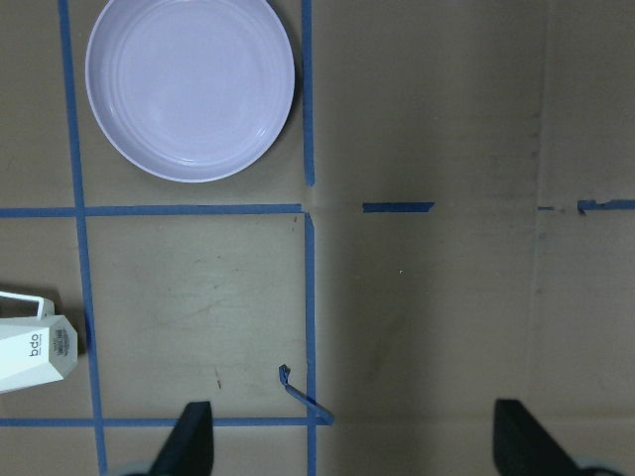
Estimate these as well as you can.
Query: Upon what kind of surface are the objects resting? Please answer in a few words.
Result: A brown surface with blue lines
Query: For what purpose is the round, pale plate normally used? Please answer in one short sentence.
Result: It is normally used for serving or holding food.
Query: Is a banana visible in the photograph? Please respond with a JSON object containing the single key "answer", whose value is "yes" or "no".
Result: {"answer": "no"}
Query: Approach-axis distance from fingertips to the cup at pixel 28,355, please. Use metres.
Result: roughly 0.270m
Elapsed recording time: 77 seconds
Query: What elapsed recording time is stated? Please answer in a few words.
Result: 77 seconds
